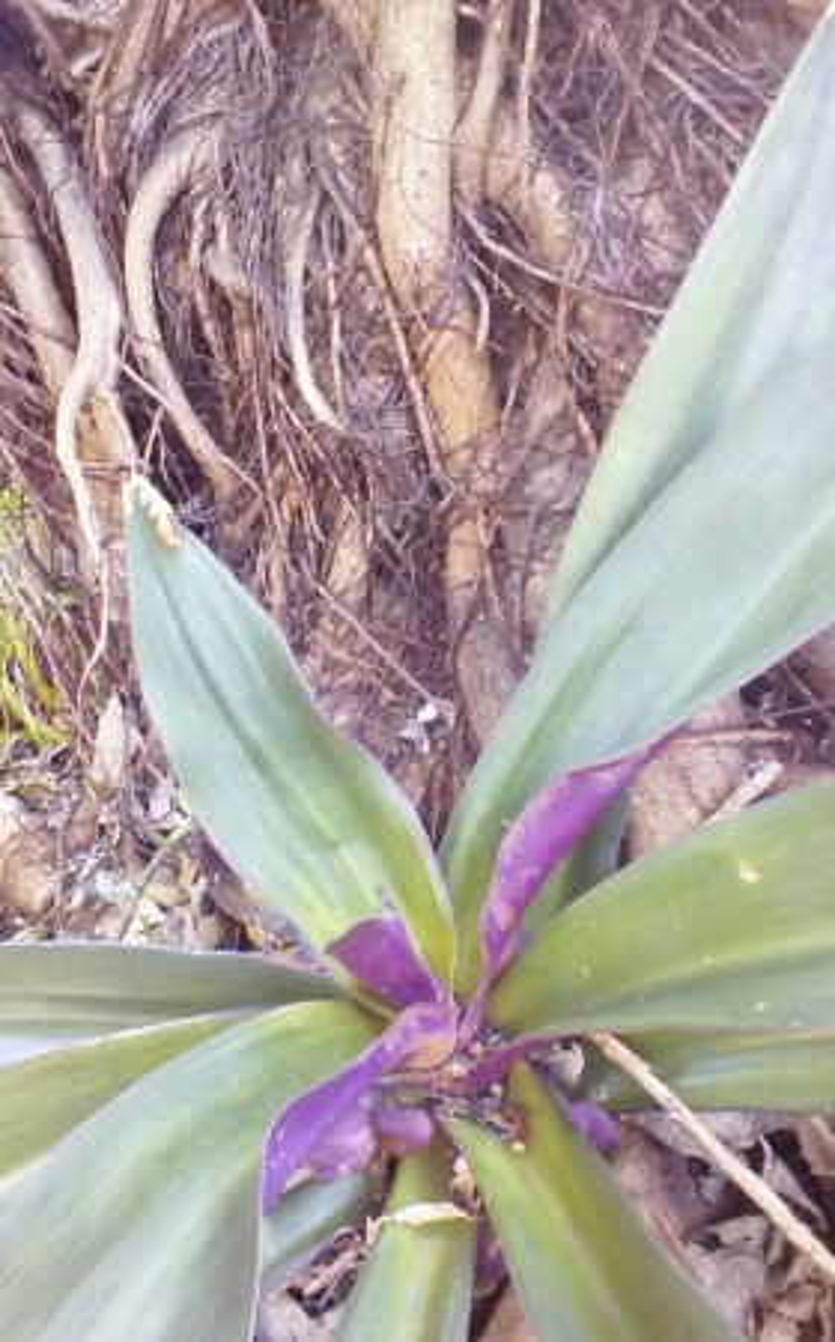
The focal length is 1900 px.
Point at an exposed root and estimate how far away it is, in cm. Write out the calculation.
Position in the image: (87, 317)
Edge pixels: (40, 108), (99, 562)
Apparent size = √((99 − 40)² + (562 − 108)²) = 458 px
Actual size ≈ 20.6 cm
Distance from the camera = focal length × actual size ÷ apparent size = 1900 × 20.6 ÷ 458 = 85.5 cm
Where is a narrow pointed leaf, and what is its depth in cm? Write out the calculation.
Position in the image: (269, 755)
Edge pixels: (126, 493), (442, 976)
Apparent size = √((442 − 126)² + (976 − 493)²) = 577 px
Actual size ≈ 18.5 cm
Distance from the camera = focal length × actual size ÷ apparent size = 1900 × 18.5 ÷ 577 = 60.9 cm
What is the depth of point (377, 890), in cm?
59.8
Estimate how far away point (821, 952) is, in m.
0.513
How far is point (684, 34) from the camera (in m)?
0.747
